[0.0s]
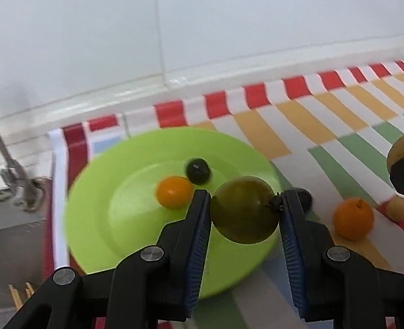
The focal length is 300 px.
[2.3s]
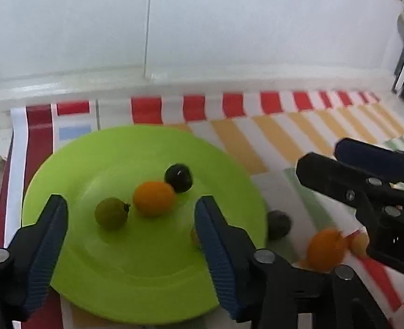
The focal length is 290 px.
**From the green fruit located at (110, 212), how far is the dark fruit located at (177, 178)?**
73 millimetres

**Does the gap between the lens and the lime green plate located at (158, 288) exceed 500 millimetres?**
No

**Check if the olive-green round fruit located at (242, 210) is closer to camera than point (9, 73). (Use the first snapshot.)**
Yes

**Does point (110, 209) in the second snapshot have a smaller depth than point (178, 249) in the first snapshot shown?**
No

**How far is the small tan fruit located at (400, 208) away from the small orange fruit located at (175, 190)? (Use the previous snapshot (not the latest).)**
223 millimetres

